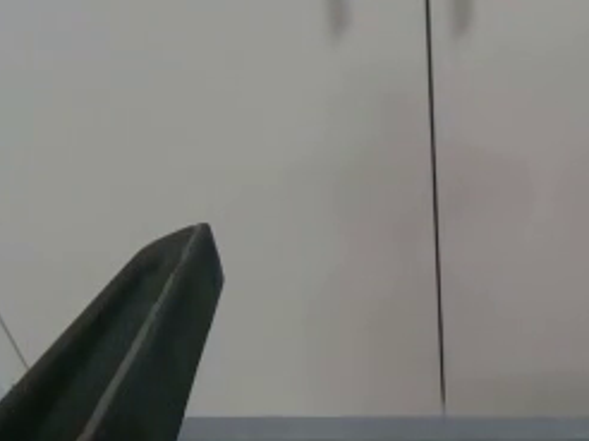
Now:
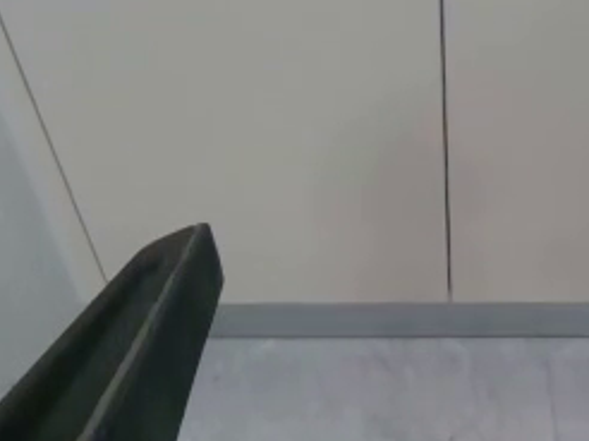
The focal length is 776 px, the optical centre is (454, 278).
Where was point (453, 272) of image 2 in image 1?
[448, 382]
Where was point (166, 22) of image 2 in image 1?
[90, 114]
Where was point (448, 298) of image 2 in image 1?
[443, 411]
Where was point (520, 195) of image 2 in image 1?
[528, 303]
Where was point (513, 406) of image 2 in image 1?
out of view
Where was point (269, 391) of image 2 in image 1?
out of view
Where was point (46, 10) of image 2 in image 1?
out of view
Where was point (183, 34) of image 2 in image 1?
[112, 127]
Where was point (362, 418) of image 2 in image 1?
out of view
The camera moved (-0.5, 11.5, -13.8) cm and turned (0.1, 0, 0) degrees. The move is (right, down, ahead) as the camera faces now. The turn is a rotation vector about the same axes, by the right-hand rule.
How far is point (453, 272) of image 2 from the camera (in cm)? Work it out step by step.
Match in image 1: (448, 382)
Lens distortion: small
With the camera's turn undone = (448, 382) rotated by (-0.1, 0, 0) degrees = (448, 383)
Shift in y = 383 - 272 = 111 px
Pixels from centre = 383 - 278 = 105 px
Depth = (focal length * move down - pixels from centre * move ahead) / shift = (776 * 11.5 - 105 * (-13.8)) / 111 = (8924 - (-1449)) / 111 = 10373 / 111 = 93.5 cm
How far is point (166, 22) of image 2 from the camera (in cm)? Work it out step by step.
Match in image 1: (90, 114)
Lens distortion: small
With the camera's turn undone = (90, 114) rotated by (-0.1, 0, 0) degrees = (90, 115)
Shift in y = 115 - 22 = 93 px
Pixels from centre = 115 - 278 = -163 px
Depth = (focal length * move down - pixels from centre * move ahead) / shift = (776 * 11.5 - (-163) * (-13.8)) / 93 = (8924 - 2249.4) / 93 = 6674.6 / 93 = 71.8 cm
